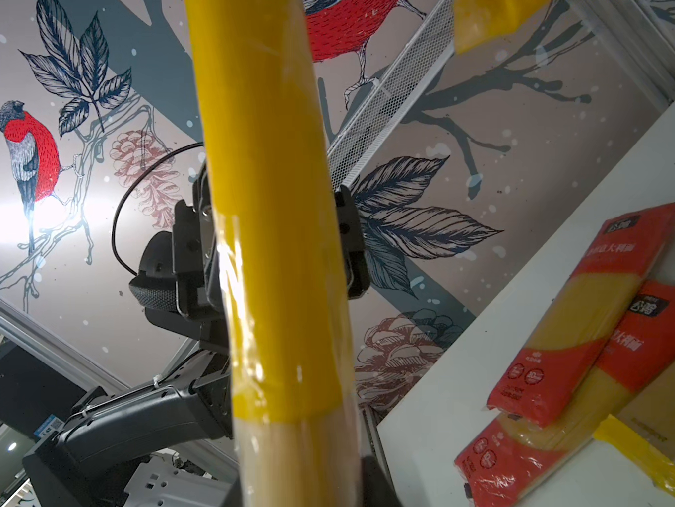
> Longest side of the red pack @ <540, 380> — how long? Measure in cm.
28.2 centimeters
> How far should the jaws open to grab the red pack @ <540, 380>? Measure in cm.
6.9 centimeters
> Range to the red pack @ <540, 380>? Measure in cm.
35.7 centimeters
